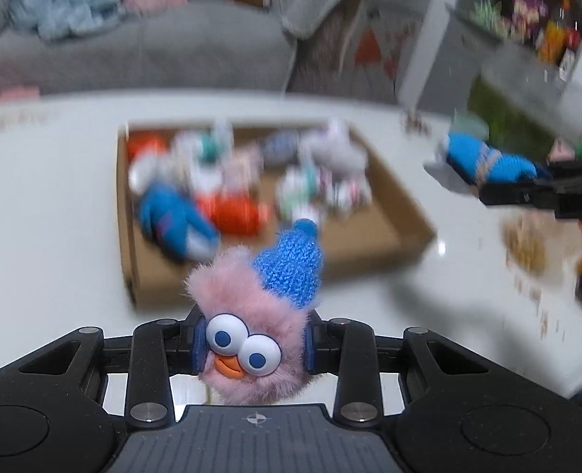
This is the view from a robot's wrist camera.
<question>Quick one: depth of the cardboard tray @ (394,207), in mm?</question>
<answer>The depth of the cardboard tray @ (394,207) is 430mm.</answer>
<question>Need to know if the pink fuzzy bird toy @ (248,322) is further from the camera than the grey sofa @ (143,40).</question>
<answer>No</answer>
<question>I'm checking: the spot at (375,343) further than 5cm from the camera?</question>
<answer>Yes</answer>
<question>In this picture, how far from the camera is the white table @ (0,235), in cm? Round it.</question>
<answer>Measured from the camera, the white table @ (0,235) is 29cm away.</answer>
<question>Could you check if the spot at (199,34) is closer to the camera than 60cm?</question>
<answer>No</answer>
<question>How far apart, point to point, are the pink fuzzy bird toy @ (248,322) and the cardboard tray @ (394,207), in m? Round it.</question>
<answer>The vector from the pink fuzzy bird toy @ (248,322) to the cardboard tray @ (394,207) has a length of 0.35m.</answer>
